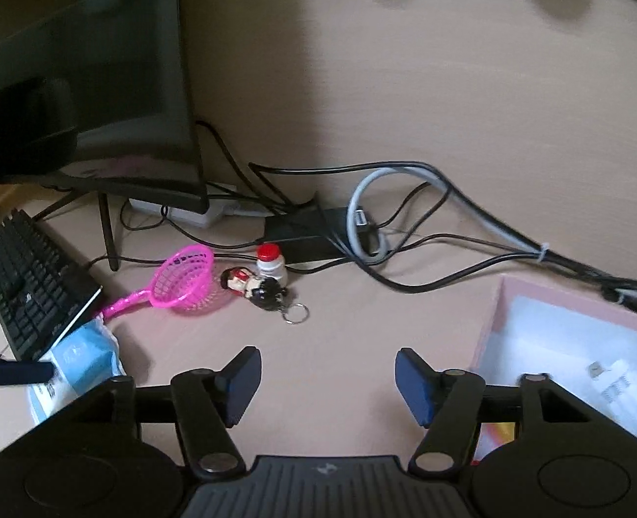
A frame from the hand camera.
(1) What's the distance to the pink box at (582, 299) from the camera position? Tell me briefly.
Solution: From the viewpoint of this photo, the pink box at (582, 299) is 20.4 centimeters away.
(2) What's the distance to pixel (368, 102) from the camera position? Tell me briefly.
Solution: From the viewpoint of this photo, pixel (368, 102) is 30.8 centimeters away.
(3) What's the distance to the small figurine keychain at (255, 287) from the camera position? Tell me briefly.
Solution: From the viewpoint of this photo, the small figurine keychain at (255, 287) is 30.5 centimeters away.
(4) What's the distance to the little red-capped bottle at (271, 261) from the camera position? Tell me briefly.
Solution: From the viewpoint of this photo, the little red-capped bottle at (271, 261) is 30.7 centimeters away.
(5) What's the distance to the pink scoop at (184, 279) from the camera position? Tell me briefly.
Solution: From the viewpoint of this photo, the pink scoop at (184, 279) is 32.0 centimeters away.
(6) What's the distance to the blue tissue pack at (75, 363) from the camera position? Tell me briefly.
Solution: From the viewpoint of this photo, the blue tissue pack at (75, 363) is 23.1 centimeters away.
